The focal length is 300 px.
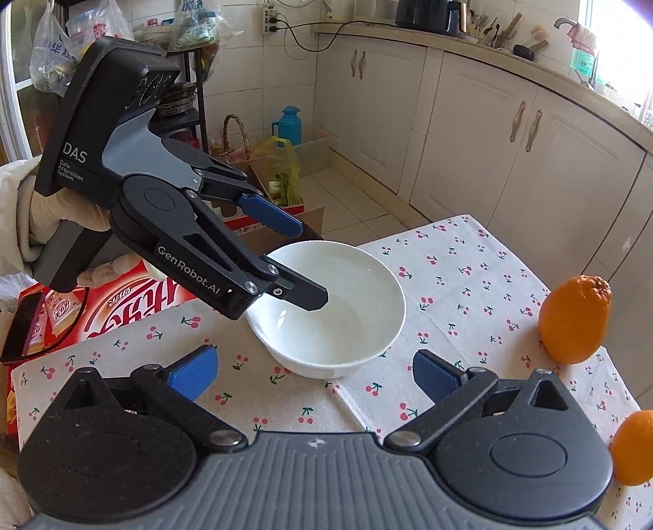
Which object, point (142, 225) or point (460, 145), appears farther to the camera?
point (460, 145)

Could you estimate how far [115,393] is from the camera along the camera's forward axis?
73 millimetres

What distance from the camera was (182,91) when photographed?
103.3 centimetres

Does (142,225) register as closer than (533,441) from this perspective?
No

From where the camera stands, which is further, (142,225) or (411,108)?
(411,108)

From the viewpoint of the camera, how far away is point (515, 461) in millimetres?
40

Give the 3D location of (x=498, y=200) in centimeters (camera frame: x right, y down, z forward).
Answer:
(60.5, -26.5, 85.8)

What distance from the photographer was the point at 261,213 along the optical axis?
23.9 cm

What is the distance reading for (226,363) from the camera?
22.4cm

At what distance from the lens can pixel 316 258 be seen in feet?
0.787

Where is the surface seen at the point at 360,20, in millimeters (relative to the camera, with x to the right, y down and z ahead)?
(202, -1189, 1000)

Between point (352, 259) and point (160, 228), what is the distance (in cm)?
15.5

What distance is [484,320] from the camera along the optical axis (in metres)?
0.268

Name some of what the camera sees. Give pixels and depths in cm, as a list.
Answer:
- white bowl [339,326]: 25.3 cm
- red carton [123,306]: 41.1 cm

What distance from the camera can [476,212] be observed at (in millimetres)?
959

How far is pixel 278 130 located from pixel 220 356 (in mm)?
1456

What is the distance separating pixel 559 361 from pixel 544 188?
726 mm

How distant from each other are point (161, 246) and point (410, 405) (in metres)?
0.197
